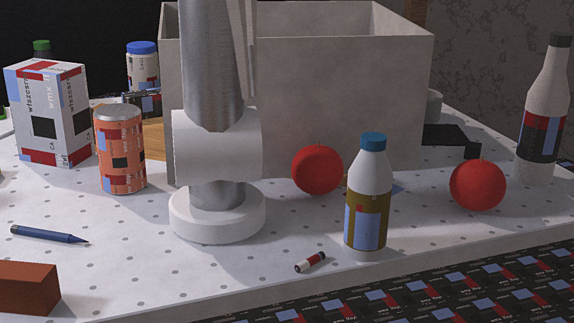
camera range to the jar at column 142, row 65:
118 centimetres
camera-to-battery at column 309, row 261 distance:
70 centimetres
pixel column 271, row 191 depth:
88 centimetres
